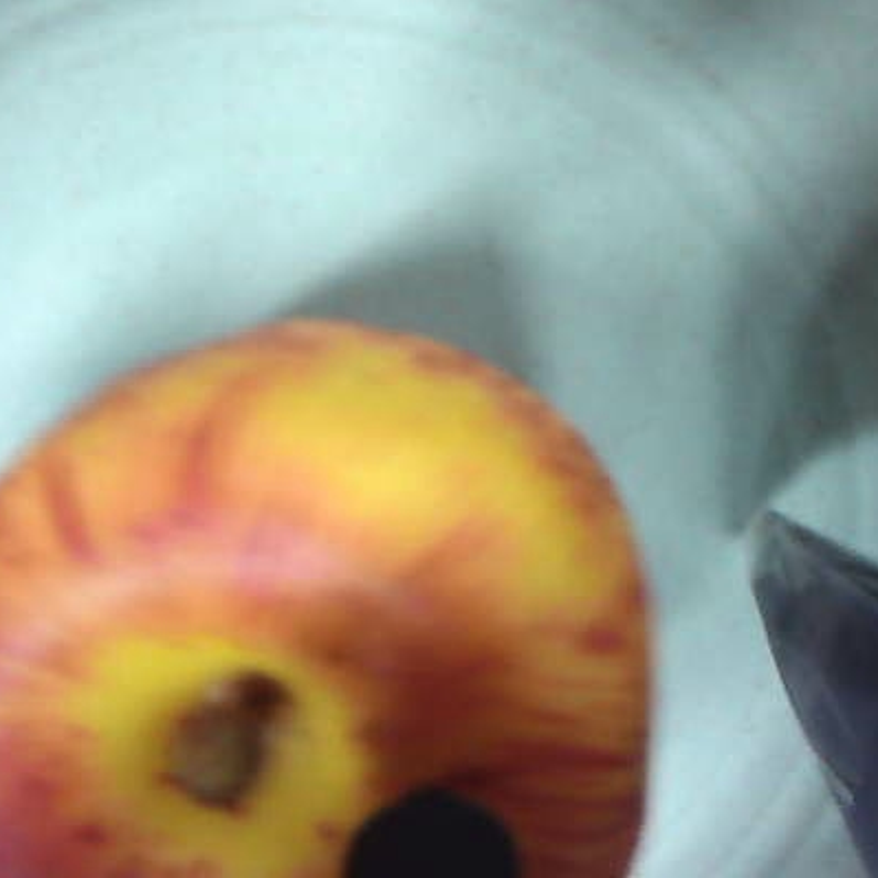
### Checking alignment with the plate @ x=586, y=102: does the arm go left or right?
Right

### Quick sanity check: is the apple @ x=313, y=579 closer than 2 inches to the end effector tips?
No

